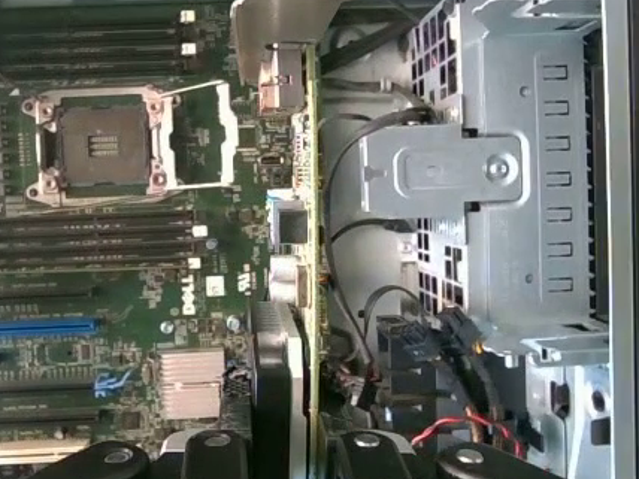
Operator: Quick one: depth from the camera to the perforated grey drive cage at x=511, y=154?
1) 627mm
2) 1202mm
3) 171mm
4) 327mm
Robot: 4
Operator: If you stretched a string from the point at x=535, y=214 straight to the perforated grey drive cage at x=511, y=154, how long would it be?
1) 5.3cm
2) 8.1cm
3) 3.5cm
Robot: 3
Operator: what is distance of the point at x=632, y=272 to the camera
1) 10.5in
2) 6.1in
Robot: 1
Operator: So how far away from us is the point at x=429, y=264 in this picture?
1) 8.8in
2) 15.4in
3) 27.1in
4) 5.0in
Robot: 2
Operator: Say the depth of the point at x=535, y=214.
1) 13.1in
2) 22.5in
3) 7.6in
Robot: 1
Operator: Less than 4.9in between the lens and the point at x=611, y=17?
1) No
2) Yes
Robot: 1
